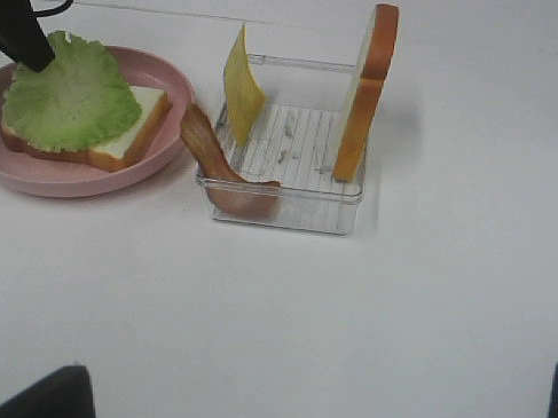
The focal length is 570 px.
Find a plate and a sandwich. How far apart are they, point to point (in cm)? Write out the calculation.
Plate: at (36, 176), depth ≈ 49.4 cm
Sandwich: at (76, 111), depth ≈ 49.4 cm
Difference across the image ≈ 6.6 cm
Depth difference = 49.4 - 49.4 = 0.0 cm
Straight-line distance = sqrt(difference across the image^2 + depth difference^2) = sqrt(6.6^2 + 0.0^2) = 6.6 cm
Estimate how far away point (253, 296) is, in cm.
43.4
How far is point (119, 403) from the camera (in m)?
0.373
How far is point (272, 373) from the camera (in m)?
0.392
